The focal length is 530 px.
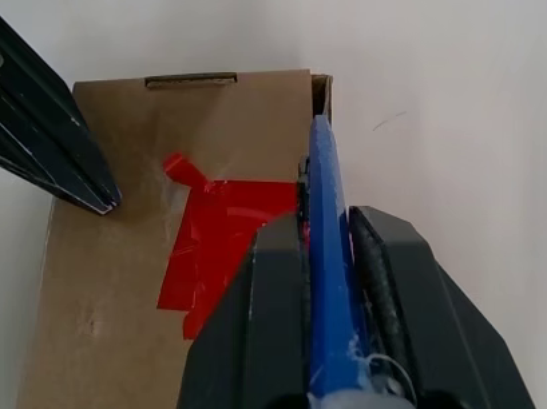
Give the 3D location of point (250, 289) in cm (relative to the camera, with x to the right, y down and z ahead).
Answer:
(-0.3, 1.1, 7.0)

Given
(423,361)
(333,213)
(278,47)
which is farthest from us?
(278,47)

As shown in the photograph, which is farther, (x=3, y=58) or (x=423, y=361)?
(x=3, y=58)

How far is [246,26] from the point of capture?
0.943 ft

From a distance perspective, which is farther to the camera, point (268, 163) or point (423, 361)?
point (268, 163)

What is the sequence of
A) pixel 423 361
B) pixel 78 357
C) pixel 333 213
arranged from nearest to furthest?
1. pixel 423 361
2. pixel 333 213
3. pixel 78 357

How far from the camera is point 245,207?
0.530ft

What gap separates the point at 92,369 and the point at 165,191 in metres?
0.056

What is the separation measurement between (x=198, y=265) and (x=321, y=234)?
0.275ft

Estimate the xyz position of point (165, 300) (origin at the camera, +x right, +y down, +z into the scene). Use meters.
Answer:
(-0.031, 0.028, 0.158)

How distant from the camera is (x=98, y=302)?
161 mm

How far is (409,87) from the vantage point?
0.862ft

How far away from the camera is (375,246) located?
0.075 m

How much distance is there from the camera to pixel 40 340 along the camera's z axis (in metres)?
0.159

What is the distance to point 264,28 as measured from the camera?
0.938ft

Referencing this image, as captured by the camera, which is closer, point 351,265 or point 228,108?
point 351,265

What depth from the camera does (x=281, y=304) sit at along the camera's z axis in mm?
67

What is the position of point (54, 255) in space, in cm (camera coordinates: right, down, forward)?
(-6.8, 1.6, 16.9)

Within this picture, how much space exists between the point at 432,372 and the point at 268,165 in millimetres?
111

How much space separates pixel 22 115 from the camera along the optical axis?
160 mm

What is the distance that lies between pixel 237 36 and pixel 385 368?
251 millimetres

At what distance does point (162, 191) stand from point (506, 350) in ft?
0.414

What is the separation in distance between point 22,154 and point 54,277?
3.9 cm
